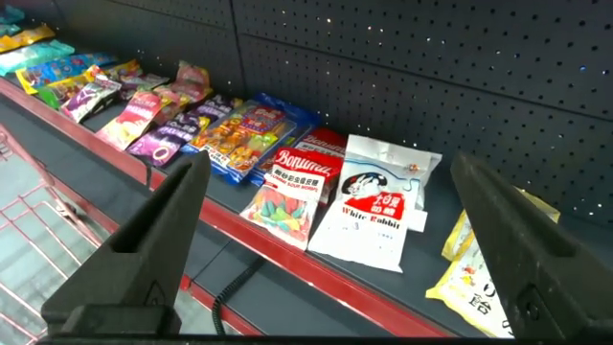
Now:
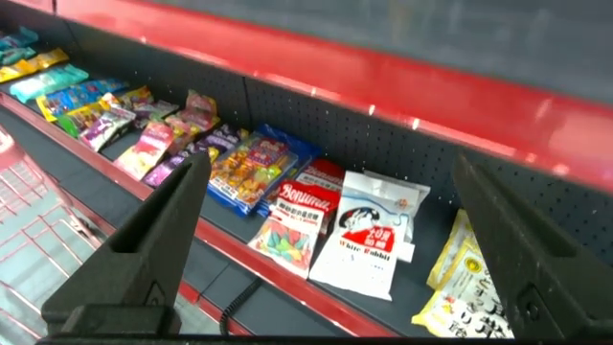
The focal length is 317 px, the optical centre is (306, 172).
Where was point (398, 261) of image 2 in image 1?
[409, 230]
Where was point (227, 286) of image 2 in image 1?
[221, 271]
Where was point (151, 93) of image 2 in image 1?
[140, 66]
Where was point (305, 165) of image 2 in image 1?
[304, 134]
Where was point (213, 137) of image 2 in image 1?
[204, 107]
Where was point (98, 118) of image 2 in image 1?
[81, 89]
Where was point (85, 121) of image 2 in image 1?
[67, 92]
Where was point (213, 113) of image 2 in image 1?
[205, 84]
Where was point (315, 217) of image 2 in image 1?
[315, 182]
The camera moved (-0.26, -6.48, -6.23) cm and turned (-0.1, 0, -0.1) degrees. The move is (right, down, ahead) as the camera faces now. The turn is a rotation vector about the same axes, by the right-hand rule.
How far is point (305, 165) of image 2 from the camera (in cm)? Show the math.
Match in image 1: (304, 134)
Lens distortion: small
With the camera's turn undone = (304, 134) rotated by (0.1, 0, 0.1) degrees = (304, 133)
Parallax in y = 133 - 165 = -32 px
Pixels from centre = 133 - 172 = -39 px
Depth = (focal length * move down - pixels from centre * move ahead) / parallax = (317 * (-6.48) - (-39) * (-6.23)) / (-32) = (-2054.16 - 242.97) / (-32) = -2297.13 / (-32) = 71.8 cm
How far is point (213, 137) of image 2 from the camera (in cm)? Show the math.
Match in image 1: (204, 107)
Lens distortion: small
With the camera's turn undone = (204, 107) rotated by (0.1, 0, 0.1) degrees = (204, 106)
Parallax in y = 106 - 137 = -31 px
Pixels from centre = 106 - 172 = -66 px
Depth = (focal length * move down - pixels from centre * move ahead) / parallax = (317 * (-6.48) - (-66) * (-6.23)) / (-31) = (-2054.16 - 411.18) / (-31) = -2465.34 / (-31) = 79.5 cm
